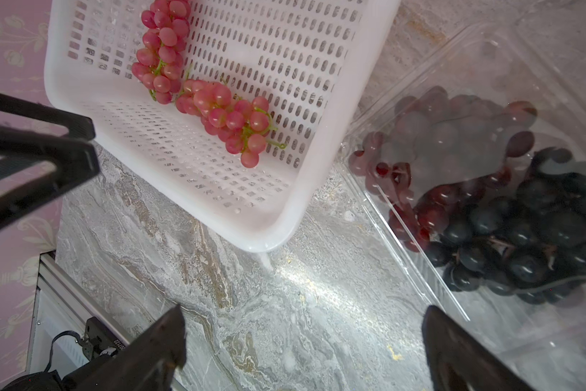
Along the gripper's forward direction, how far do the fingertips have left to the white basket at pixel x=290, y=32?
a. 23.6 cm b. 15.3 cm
a. 23.6 cm

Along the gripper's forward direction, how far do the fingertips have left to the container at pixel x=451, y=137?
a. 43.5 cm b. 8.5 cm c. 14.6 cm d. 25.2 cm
b. 8.5 cm

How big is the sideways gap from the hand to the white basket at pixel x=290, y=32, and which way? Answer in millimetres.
left by 11 mm

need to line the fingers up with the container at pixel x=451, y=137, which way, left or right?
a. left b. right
b. right

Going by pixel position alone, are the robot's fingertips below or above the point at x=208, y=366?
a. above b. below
a. above

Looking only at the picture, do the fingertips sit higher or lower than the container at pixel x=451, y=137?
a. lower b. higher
a. lower

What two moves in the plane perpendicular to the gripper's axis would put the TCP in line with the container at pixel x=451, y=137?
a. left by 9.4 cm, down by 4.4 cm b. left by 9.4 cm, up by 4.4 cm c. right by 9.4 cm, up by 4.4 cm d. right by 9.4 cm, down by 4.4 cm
c. right by 9.4 cm, up by 4.4 cm

